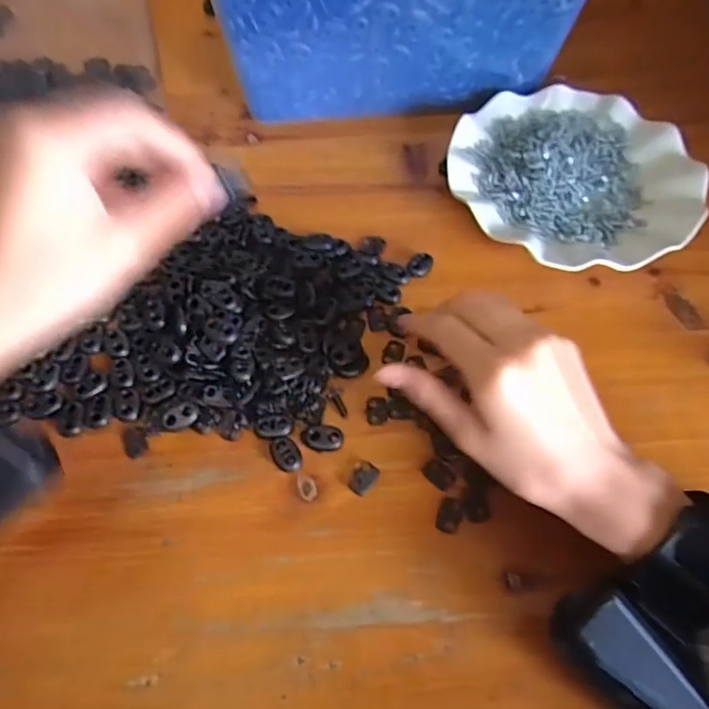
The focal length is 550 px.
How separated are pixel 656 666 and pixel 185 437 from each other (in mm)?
253

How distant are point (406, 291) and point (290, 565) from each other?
0.621 ft

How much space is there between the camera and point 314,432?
31.2 cm

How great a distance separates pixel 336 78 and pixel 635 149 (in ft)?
0.802

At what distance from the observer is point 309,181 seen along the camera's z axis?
1.435ft

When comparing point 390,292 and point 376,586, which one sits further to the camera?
point 390,292

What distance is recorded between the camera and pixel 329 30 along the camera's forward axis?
39.6 cm

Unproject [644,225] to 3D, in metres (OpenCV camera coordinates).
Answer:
(0.208, -0.093, 0.390)

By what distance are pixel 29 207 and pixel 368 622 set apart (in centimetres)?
23.5

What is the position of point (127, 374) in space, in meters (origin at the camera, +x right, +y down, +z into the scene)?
(-0.139, 0.012, 0.335)

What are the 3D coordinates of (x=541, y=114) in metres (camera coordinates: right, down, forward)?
(0.154, -0.198, 0.450)

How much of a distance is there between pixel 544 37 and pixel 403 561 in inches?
15.76

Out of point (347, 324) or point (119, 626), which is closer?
point (119, 626)

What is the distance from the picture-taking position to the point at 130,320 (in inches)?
13.95

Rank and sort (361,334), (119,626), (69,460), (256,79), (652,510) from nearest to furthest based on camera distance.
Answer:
(652,510) → (119,626) → (69,460) → (361,334) → (256,79)

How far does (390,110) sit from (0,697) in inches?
18.66

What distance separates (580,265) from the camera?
362 mm

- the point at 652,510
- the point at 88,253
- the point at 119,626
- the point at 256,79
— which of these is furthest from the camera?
the point at 256,79

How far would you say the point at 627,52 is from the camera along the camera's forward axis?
523 millimetres

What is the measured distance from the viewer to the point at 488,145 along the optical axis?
1.416ft

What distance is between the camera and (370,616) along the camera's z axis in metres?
0.271

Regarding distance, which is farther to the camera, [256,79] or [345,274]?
[256,79]

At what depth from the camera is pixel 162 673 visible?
0.258 m
